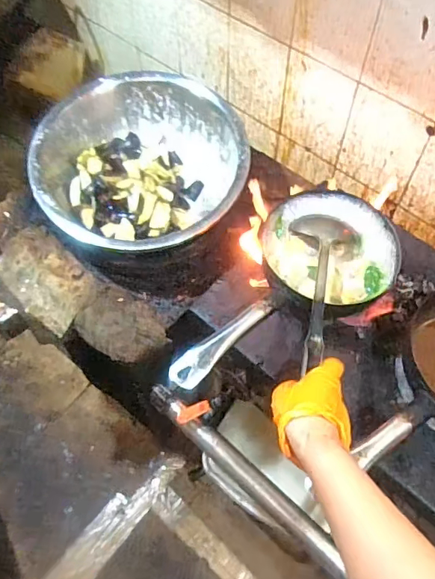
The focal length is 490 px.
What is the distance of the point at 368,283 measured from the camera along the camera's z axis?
70.6 cm

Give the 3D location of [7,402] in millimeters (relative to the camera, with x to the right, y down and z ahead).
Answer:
(-691, 372, 1611)

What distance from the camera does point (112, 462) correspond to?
1554 mm

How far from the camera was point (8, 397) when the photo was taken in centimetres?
163.2

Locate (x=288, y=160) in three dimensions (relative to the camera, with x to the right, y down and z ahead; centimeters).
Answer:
(16.6, -29.8, 113.4)

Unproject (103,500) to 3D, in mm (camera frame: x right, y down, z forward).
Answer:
(-342, 634, 1462)

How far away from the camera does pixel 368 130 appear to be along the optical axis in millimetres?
922

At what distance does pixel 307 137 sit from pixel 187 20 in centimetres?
36.9

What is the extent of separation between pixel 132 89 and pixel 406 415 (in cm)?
80.8

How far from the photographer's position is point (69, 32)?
145.0 centimetres

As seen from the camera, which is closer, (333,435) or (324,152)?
(333,435)

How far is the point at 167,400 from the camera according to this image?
0.778 metres

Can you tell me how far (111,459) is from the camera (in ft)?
5.119

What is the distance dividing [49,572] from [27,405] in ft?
1.648

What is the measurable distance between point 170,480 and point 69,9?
1.408 metres

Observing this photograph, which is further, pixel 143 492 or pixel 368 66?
pixel 143 492

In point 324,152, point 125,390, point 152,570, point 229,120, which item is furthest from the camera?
point 125,390

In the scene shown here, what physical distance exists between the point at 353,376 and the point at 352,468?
312 mm

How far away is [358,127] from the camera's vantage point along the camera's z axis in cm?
93.3

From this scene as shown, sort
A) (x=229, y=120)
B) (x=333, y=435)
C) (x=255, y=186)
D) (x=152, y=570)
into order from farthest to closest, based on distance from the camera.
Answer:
(x=152, y=570)
(x=229, y=120)
(x=255, y=186)
(x=333, y=435)

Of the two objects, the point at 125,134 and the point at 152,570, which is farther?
the point at 152,570

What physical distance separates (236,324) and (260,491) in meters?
0.277

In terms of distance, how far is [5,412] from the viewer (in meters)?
1.590
